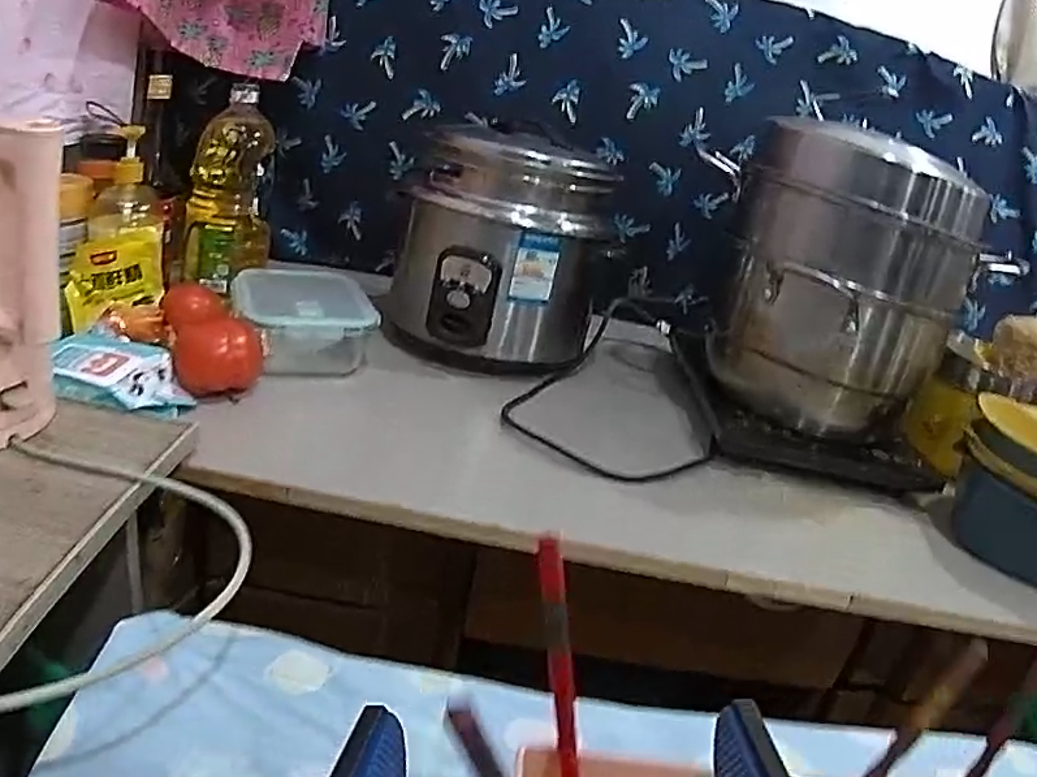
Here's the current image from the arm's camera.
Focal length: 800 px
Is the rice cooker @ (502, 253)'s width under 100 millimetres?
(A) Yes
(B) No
(B) No
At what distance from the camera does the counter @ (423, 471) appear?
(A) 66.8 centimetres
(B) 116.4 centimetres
(A) 66.8 centimetres
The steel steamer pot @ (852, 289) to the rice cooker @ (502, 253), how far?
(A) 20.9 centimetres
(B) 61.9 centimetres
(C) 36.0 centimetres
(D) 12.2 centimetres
(C) 36.0 centimetres
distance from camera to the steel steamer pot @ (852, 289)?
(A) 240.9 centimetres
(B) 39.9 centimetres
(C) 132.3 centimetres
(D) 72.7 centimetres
(D) 72.7 centimetres
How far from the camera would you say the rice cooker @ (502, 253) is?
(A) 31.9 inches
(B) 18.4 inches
(A) 31.9 inches
